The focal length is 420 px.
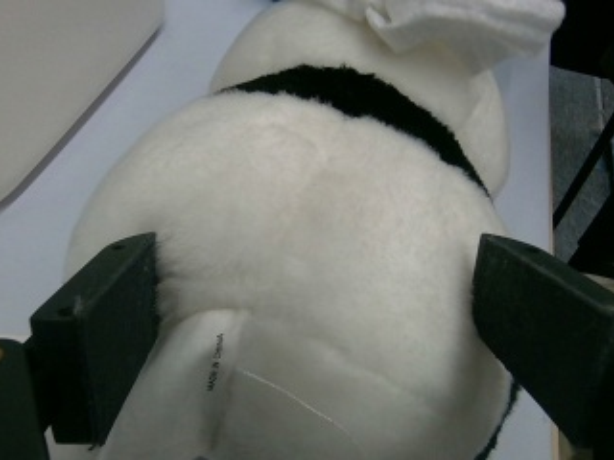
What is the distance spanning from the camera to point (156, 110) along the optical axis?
28.4 cm

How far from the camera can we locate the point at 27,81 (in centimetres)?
21.0

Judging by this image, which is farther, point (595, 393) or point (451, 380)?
point (451, 380)

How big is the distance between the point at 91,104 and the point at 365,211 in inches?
10.00

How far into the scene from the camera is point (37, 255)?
21.2 cm

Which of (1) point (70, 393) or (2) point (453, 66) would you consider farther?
(2) point (453, 66)

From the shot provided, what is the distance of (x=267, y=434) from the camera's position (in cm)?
8.8

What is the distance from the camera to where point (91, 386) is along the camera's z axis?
0.204ft

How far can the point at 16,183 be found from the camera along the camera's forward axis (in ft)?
0.735

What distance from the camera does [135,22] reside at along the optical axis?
294 millimetres

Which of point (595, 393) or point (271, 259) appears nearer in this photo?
point (595, 393)

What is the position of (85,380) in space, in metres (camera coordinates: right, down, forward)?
(-0.034, 0.023, 0.061)

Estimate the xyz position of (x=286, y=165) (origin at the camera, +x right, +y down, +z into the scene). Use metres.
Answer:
(-0.005, -0.017, 0.109)

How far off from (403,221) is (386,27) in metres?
0.089

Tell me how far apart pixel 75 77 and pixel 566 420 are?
0.936 feet

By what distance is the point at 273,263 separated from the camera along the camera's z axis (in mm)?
97

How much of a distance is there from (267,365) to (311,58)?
118 millimetres

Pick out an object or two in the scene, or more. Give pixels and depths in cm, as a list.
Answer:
- panda [306,192]: 10.4 cm
